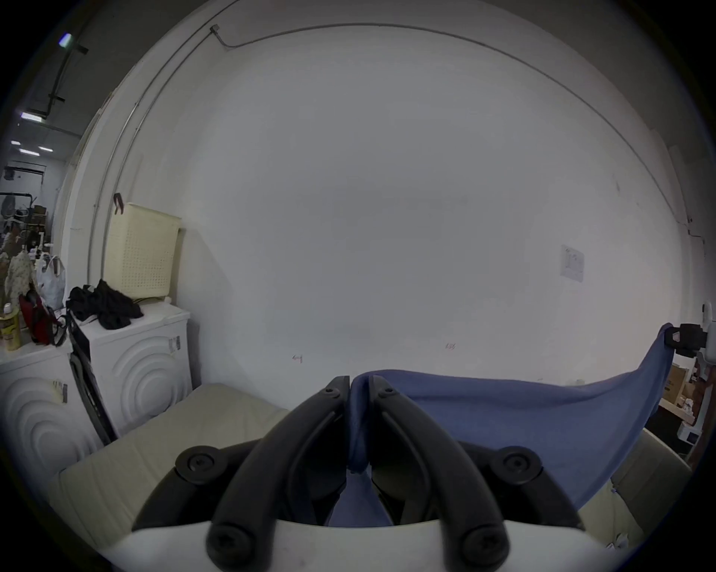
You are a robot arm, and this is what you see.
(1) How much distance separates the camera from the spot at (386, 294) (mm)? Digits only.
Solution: 839
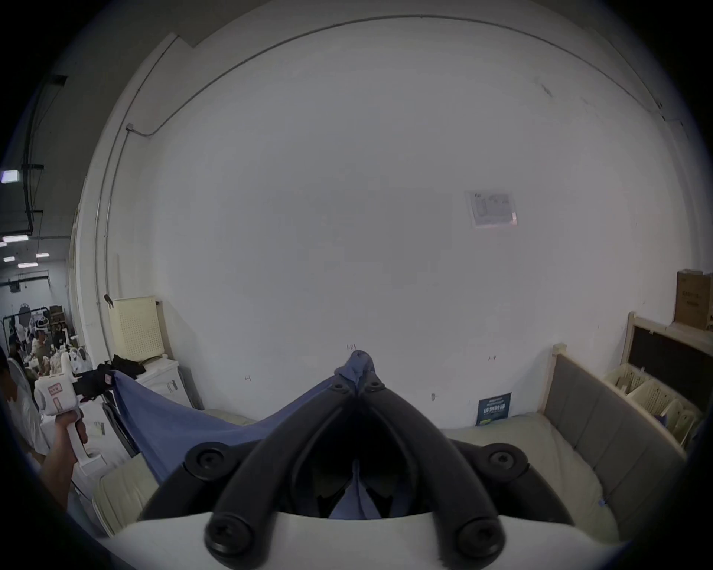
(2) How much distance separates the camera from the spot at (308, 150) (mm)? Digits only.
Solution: 850
